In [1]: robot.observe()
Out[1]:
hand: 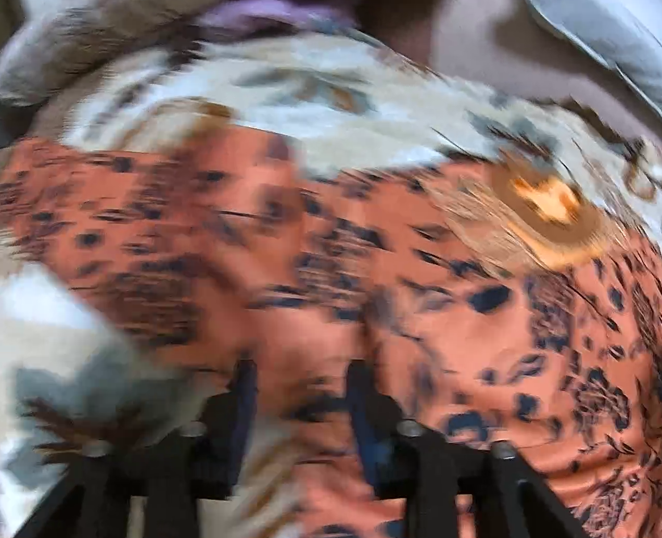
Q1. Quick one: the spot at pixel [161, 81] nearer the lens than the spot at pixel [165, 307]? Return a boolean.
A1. false

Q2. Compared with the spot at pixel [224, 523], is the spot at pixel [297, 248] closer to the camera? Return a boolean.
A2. false

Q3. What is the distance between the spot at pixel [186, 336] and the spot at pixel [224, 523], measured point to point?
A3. 0.105 m

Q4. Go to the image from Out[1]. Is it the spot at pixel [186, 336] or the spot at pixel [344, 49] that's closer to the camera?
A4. the spot at pixel [186, 336]

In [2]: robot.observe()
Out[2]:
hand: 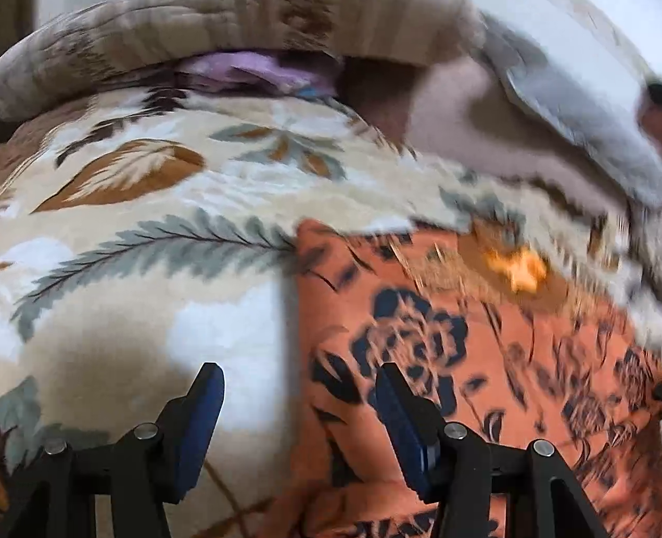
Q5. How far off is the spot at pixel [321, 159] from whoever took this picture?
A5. 0.343 m

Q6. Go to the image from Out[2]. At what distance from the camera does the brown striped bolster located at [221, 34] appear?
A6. 0.280 m

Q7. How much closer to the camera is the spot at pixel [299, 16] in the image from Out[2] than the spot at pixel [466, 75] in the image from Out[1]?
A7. 0.109 m

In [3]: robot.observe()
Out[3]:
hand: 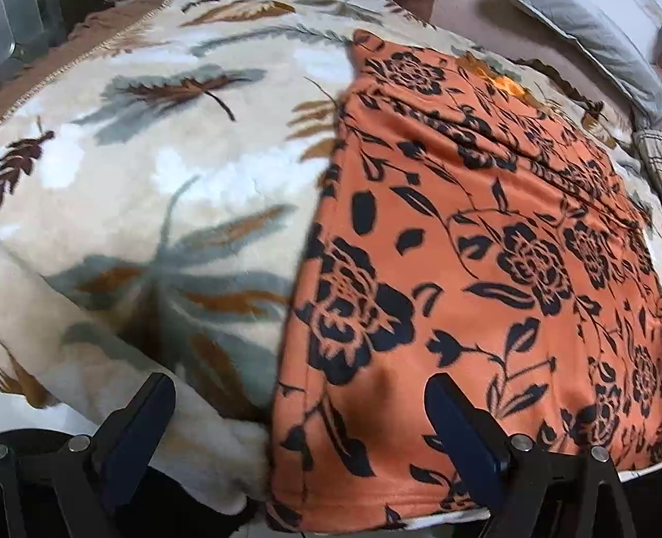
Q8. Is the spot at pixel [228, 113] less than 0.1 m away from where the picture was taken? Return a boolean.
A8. false

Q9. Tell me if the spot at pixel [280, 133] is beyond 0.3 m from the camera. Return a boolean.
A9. false

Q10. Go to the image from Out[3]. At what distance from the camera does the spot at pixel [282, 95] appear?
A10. 0.229 m

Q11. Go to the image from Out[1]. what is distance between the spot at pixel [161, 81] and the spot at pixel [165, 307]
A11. 0.311 m

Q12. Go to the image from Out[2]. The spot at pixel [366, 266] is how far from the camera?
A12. 0.198 m

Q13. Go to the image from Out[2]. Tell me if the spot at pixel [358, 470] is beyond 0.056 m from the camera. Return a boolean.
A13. true

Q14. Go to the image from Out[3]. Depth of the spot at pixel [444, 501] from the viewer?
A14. 0.125 m

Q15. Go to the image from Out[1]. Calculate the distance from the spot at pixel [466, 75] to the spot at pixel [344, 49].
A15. 0.185 m

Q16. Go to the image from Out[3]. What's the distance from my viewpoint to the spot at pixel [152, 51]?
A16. 0.258 m

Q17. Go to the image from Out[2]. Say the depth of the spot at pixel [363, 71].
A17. 0.441 m

